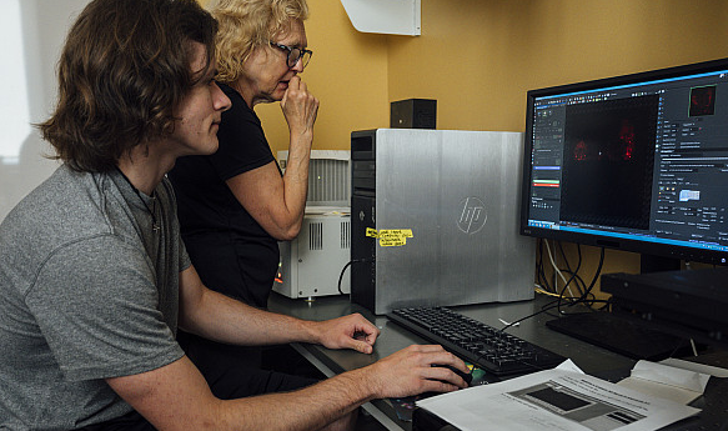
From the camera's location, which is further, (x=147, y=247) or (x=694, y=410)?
(x=147, y=247)

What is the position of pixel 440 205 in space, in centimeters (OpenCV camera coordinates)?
(18, -2, 132)

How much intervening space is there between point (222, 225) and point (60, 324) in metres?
0.54

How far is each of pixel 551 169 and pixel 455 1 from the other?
908 mm

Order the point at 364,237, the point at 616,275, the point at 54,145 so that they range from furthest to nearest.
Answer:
the point at 364,237 → the point at 54,145 → the point at 616,275

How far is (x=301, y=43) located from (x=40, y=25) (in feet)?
3.30

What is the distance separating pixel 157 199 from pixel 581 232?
0.88m

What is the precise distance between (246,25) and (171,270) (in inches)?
25.0

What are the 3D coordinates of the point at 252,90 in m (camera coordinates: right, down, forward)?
(-0.28, -0.32, 1.45)

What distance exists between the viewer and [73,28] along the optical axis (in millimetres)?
911

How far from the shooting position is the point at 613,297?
621 mm

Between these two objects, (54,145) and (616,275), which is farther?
(54,145)

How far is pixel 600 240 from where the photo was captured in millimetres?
1166

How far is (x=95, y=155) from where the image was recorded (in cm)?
89

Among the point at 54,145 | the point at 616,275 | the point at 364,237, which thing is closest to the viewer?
the point at 616,275

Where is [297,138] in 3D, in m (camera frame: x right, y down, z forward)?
(-0.17, -0.20, 1.44)

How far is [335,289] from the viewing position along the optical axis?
4.98 feet

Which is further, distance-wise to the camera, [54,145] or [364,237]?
[364,237]

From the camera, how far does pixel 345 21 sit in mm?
2276

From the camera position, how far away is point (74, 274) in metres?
0.78

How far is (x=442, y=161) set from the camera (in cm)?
131

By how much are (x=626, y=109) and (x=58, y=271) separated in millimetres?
1031

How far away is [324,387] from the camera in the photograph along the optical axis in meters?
0.91
